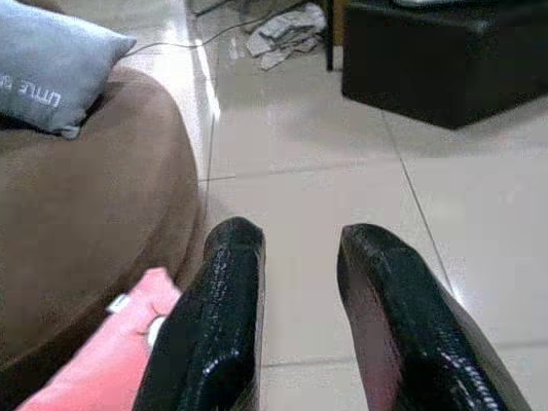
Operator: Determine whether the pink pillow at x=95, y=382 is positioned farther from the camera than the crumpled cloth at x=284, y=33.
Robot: no
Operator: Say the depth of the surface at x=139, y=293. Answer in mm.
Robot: approx. 560 millimeters
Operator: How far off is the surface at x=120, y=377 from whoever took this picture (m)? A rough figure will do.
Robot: approx. 0.47 meters
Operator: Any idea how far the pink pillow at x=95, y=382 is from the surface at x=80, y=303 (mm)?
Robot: approx. 98 millimeters
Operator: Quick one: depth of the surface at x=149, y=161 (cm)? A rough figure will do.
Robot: approx. 64 centimeters
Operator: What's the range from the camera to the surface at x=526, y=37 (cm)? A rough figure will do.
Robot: approx. 95 centimeters
